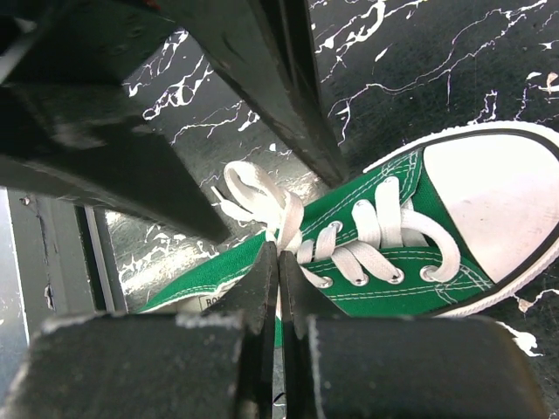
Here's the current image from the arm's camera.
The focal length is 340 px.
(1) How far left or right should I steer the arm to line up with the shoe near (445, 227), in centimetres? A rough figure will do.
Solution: 8 centimetres to the right, roughly.
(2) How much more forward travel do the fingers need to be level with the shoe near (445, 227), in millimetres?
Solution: Close to 14 millimetres.
